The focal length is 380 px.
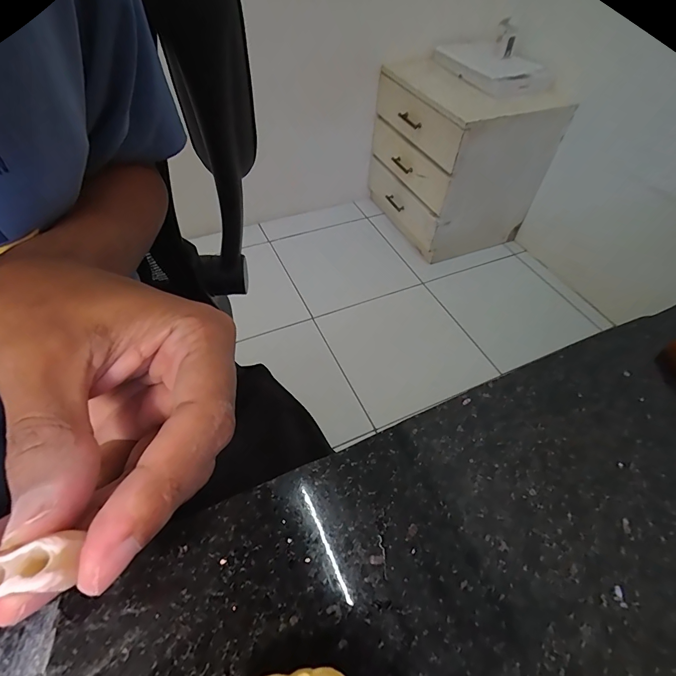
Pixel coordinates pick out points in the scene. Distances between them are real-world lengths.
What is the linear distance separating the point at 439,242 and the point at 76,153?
1226 mm

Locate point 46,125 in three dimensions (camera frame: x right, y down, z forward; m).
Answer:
(-0.138, -0.101, 0.182)

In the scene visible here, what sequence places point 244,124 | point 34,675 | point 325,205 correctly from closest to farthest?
point 34,675, point 244,124, point 325,205

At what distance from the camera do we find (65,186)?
0.20 m

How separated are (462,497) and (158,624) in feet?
0.28

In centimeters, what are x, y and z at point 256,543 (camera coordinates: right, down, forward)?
(-2.2, 5.6, 10.5)

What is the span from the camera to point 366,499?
0.371 feet

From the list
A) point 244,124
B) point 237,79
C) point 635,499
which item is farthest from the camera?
point 244,124

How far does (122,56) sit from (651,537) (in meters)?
0.32

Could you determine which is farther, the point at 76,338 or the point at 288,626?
the point at 76,338

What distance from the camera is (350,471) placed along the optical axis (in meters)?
0.12

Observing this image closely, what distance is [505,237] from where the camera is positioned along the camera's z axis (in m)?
1.45

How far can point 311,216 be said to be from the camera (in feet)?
5.73

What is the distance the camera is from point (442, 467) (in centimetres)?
12.0

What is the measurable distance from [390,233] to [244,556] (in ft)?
4.86

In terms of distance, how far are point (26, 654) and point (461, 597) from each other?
0.344 feet

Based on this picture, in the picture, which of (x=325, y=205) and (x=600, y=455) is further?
(x=325, y=205)

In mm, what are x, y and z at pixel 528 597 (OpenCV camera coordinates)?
(49, 67, 99)

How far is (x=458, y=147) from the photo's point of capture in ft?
3.59

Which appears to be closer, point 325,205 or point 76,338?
point 76,338

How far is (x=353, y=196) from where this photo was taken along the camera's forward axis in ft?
5.49

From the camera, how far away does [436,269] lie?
1.41m

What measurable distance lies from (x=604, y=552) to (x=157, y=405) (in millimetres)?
147
